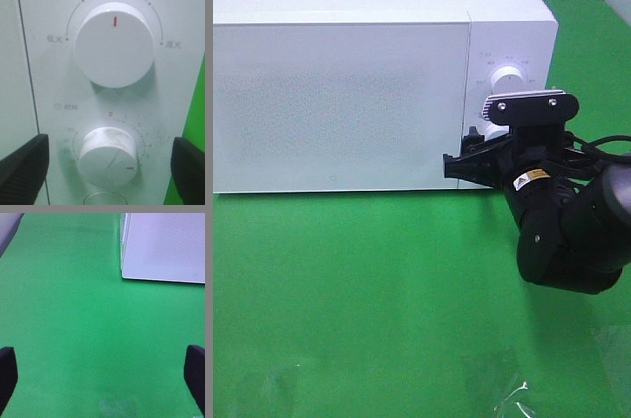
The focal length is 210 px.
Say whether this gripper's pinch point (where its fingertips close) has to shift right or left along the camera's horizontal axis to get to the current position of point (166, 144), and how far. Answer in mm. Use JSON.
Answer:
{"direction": "right", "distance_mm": 36}

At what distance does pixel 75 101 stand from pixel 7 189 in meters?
0.062

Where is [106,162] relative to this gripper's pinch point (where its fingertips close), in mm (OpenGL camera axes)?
(-4, -9, -10)

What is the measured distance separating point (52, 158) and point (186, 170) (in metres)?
0.089

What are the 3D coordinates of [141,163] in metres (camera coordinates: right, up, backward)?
(0.028, -0.044, -0.153)

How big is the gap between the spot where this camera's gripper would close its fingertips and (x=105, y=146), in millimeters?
6

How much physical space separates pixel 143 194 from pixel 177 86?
9.8 centimetres

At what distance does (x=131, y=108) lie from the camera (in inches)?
5.03

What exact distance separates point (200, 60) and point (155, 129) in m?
0.050

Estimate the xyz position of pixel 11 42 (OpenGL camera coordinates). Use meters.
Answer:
(-0.045, 0.030, -0.108)

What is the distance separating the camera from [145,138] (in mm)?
140

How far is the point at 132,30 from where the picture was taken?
0.291 ft

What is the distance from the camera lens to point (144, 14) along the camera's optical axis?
0.098 metres

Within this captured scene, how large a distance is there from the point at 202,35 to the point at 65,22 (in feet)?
0.224

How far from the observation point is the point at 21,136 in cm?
14.2

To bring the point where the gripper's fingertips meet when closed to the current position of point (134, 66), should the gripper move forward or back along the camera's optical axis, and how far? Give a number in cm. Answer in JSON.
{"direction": "back", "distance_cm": 2.5}

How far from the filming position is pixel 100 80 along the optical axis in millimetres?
100

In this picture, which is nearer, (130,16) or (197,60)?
(130,16)

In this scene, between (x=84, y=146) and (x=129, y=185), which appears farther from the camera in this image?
(x=129, y=185)

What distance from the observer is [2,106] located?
0.425 feet

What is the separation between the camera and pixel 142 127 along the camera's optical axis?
5.34 inches

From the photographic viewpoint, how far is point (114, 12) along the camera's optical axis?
0.086 meters

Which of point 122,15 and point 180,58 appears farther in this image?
point 180,58

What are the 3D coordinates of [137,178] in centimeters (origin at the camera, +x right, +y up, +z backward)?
(2.6, -5.6, -16.1)

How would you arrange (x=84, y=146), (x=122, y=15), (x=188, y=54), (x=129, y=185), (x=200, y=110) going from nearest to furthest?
(x=122, y=15), (x=188, y=54), (x=84, y=146), (x=129, y=185), (x=200, y=110)

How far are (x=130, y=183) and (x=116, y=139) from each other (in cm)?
5.4

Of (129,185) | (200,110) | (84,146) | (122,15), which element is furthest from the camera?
(200,110)
